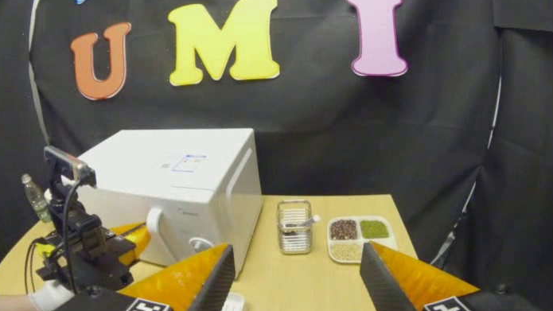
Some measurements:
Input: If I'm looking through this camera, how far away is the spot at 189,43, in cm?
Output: Roughly 71.6 centimetres.
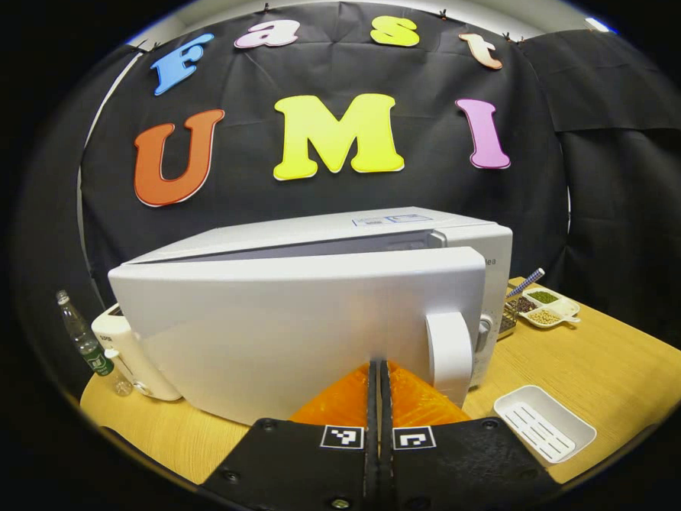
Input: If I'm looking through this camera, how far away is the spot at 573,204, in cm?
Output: Roughly 54.8 centimetres.
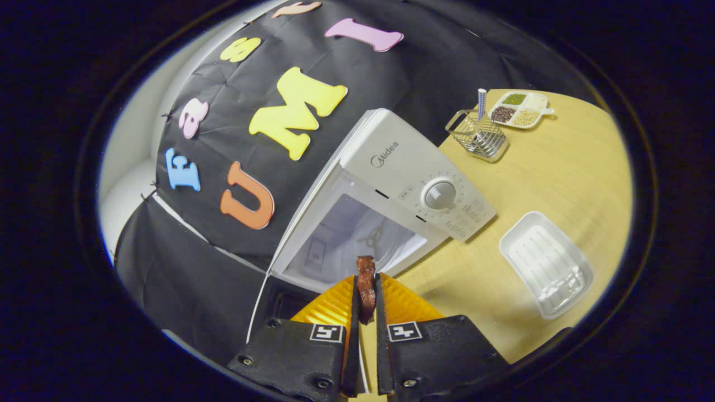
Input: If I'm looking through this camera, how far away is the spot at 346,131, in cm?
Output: Roughly 60.4 centimetres.
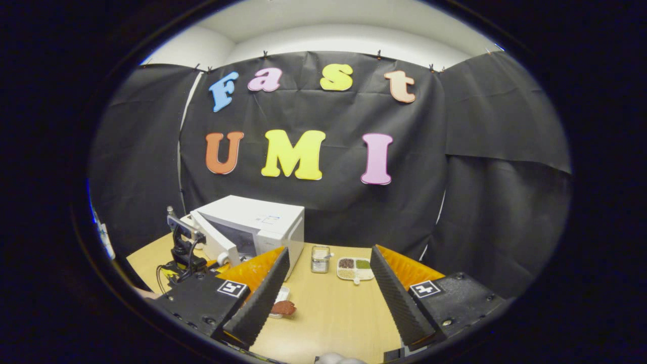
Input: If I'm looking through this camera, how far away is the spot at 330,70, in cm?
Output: Roughly 75.3 centimetres.
